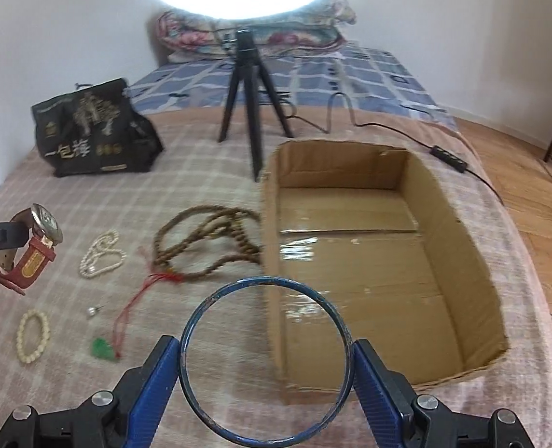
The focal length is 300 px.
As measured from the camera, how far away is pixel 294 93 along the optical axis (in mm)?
679

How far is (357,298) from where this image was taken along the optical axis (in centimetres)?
24.7

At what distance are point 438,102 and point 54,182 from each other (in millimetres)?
1809

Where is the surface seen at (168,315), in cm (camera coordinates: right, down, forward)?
(-9.6, 8.0, 24.2)

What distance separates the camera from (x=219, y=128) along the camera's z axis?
1.661ft

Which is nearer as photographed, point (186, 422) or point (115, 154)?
point (186, 422)

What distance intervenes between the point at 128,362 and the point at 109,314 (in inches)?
2.25

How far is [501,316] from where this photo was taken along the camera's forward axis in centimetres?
16.2

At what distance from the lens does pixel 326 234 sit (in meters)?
0.302

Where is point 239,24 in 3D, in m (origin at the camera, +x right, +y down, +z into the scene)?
(-0.128, -0.774, 0.947)

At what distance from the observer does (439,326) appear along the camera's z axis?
21.9 centimetres

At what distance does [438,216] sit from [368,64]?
981mm

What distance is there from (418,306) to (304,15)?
42.08 inches

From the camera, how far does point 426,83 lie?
1395 millimetres

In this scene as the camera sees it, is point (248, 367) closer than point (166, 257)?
Yes

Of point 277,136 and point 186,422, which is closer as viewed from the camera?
point 186,422

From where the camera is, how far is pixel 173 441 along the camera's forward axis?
0.163 meters
